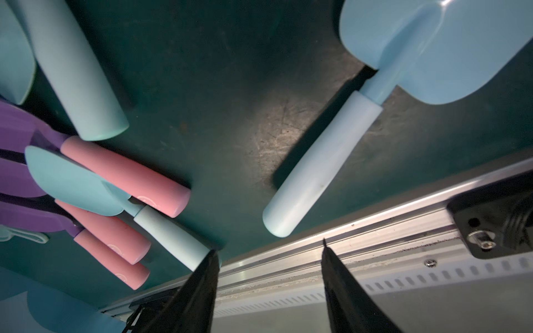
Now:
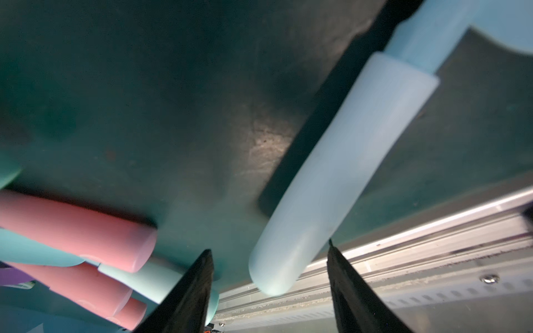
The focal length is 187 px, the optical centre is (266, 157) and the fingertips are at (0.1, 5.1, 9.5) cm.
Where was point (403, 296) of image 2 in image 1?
[370, 280]
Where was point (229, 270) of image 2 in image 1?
[233, 240]
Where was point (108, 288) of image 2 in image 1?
[134, 239]
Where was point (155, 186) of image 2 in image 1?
[202, 154]
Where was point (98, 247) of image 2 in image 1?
[151, 193]
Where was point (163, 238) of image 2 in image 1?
[190, 200]
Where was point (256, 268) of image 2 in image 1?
[268, 217]
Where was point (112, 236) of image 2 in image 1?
[163, 187]
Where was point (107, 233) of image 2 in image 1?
[160, 183]
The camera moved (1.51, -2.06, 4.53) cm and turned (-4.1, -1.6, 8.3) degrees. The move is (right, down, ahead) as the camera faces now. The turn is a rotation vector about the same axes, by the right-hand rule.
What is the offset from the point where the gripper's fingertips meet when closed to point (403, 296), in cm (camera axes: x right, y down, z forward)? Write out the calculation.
Same point in image 1: (370, 280)
Lens distortion: small
Corrected for the turn = (370, 280) rotated by (4.1, 1.6, -8.3) degrees = (388, 248)
Parallax in y = 248 − 296 = -48 px
Pixels from centre = 248 − 157 = 91 px
Depth = (focal length × move down − pixels from centre × move ahead) ÷ parallax = (187 × (-2.06) − 91 × 4.53) ÷ (-48) = (-385.22 − 412.23) ÷ (-48) = -797.45 ÷ (-48) = 16.6 cm
Right of the camera ≈ 12.1 cm
Down from the camera ≈ 11.5 cm
Offset = (right, down, depth) − fingertips = (12.1, 11.5, 16.6) − (0.1, 5.1, 9.5) = (12.0, 6.4, 7.1) cm
Between the fingers? no
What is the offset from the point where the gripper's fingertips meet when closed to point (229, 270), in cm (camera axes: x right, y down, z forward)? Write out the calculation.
Same point in image 1: (233, 240)
Lens distortion: small
Corrected for the turn = (233, 240) rotated by (4.1, 1.6, -8.3) degrees = (250, 228)
Parallax in y = 228 − 270 = -42 px
Pixels from centre = 228 − 157 = 71 px
Depth = (focal length × move down − pixels from centre × move ahead) ÷ parallax = (187 × (-2.06) − 71 × 4.53) ÷ (-42) = (-385.22 − 321.63) ÷ (-42) = -706.85 ÷ (-42) = 16.8 cm
Right of the camera ≈ -3.4 cm
Down from the camera ≈ 9.5 cm
Offset = (right, down, depth) − fingertips = (-3.4, 9.5, 16.8) − (0.1, 5.1, 9.5) = (-3.5, 4.4, 7.3) cm
Between the fingers? no
